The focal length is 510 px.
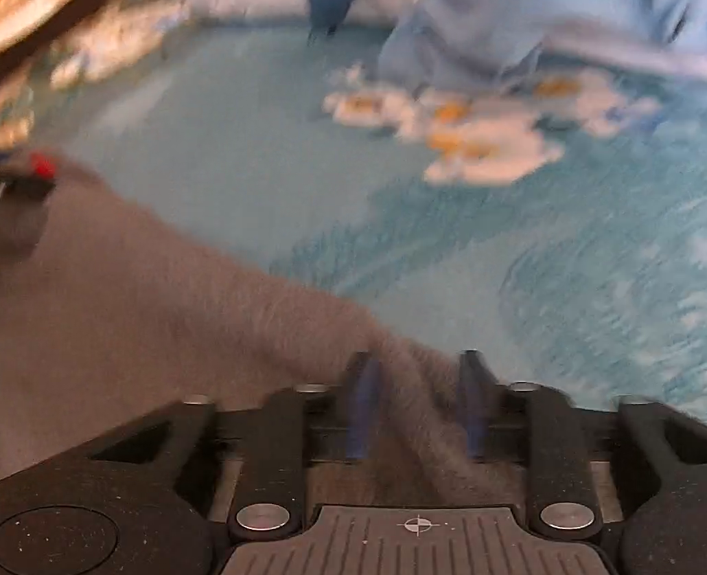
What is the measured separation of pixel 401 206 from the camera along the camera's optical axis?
10.25 inches

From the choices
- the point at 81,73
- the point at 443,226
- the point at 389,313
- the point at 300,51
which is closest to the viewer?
the point at 389,313

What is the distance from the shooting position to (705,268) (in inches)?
7.68

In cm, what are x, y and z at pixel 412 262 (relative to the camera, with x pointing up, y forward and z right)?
(1.2, 23.4, 2.7)

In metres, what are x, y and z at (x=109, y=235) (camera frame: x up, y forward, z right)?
(0.021, 0.217, -0.113)

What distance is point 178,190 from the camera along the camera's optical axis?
306 millimetres

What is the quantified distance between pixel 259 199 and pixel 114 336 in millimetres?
122

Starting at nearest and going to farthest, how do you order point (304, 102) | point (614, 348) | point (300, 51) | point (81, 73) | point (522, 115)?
point (614, 348) < point (522, 115) < point (304, 102) < point (300, 51) < point (81, 73)

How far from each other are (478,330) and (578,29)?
23.1cm

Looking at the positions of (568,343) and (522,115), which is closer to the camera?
(568,343)

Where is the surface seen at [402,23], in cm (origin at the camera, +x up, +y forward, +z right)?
(19.2, 33.9, 3.2)

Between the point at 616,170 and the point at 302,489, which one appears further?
the point at 616,170

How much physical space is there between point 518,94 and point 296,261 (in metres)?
0.184

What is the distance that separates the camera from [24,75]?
1.782ft

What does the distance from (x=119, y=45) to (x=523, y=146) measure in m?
0.493

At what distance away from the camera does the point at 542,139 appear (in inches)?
10.78

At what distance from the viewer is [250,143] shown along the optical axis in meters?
0.326

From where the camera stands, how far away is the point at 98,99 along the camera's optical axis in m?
0.429

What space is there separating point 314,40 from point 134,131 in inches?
6.70

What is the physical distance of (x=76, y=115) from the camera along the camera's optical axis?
0.417m

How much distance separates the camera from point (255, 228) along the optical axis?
10.65 inches

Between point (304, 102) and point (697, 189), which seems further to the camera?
point (304, 102)

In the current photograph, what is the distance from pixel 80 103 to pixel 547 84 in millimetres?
425
